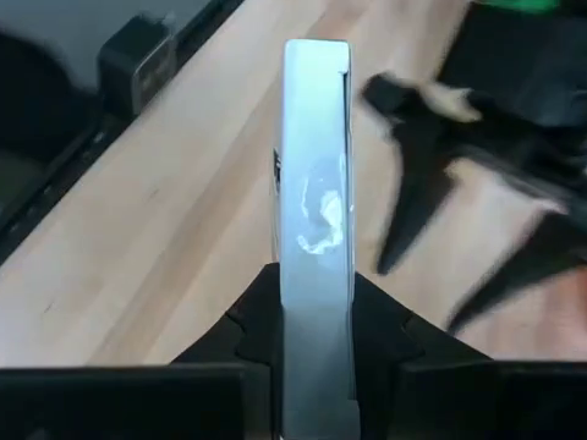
sensor-to-surface at 107,251 distance: 23.6 centimeters
sensor-to-surface at 253,203 distance: 27.9 centimeters
sensor-to-surface at 109,303 distance: 22.8 centimeters
sensor-to-surface at 571,45 distance: 12.5 centimeters
sensor-to-surface at 42,187 distance: 23.4 centimeters
sensor-to-surface at 65,296 distance: 22.1 centimeters
the surface at 253,257 camera depth: 26.7 centimeters
